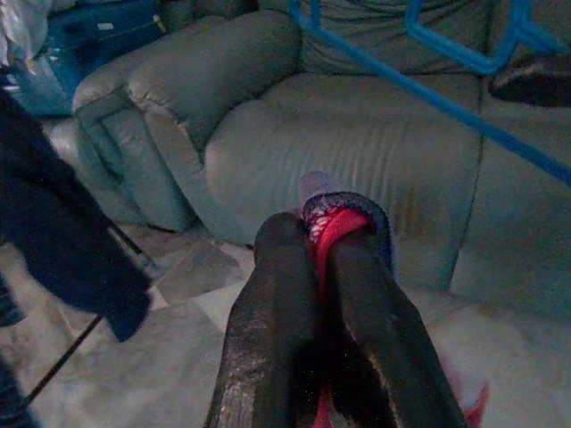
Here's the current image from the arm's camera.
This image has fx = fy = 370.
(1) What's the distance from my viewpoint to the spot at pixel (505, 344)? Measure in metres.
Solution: 0.780
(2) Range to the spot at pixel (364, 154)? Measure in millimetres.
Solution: 635
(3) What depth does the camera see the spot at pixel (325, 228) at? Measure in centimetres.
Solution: 7.6
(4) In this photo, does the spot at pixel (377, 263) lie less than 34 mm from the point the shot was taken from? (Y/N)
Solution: N
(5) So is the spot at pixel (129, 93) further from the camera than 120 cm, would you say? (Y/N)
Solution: N
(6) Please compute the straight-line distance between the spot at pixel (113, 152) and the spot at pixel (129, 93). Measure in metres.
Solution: 0.233
